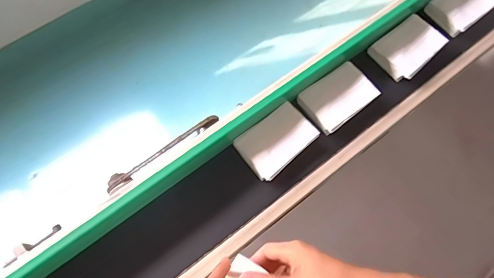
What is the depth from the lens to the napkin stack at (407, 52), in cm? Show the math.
Edge pixels: (383, 69), (428, 23)
Actual span across the line of sight ≈ 10.3 cm
Span in the image = √((428 - 383)² + (69 - 23)²) = 64 px
Focal length ≈ 380 px
Depth = focal length · actual span / span in the image = 380 · 10.3 / 64 = 61.2 cm
